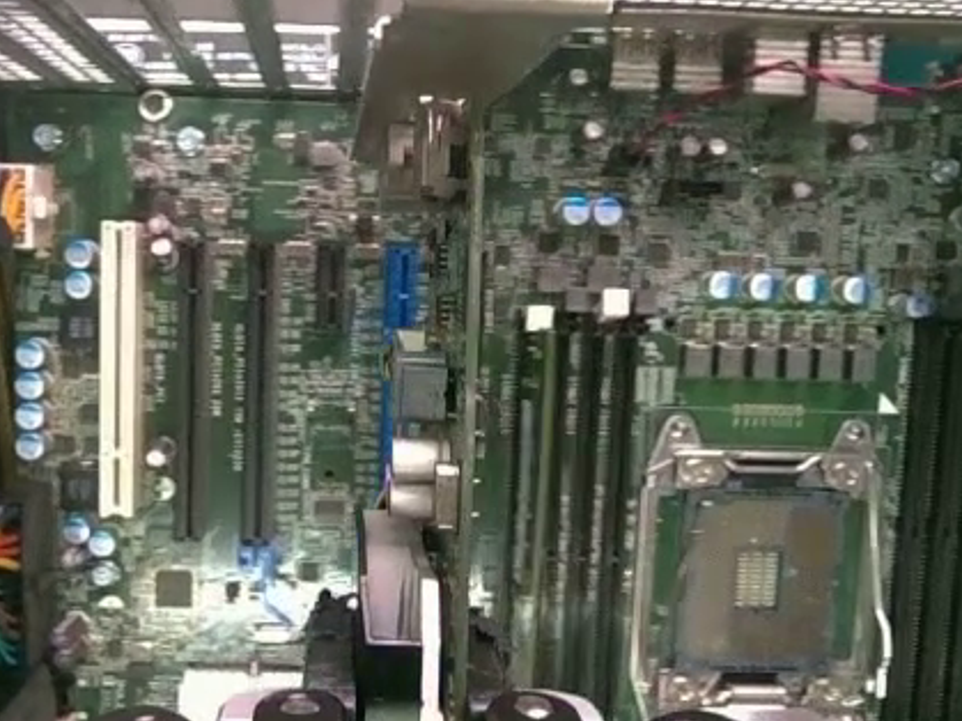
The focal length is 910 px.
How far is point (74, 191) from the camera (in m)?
0.267
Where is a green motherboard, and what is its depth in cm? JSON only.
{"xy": [221, 370], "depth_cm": 27.3}
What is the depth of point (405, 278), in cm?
26.6
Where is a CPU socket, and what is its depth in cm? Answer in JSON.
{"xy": [763, 577], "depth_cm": 28.2}
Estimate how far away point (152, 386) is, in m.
0.273
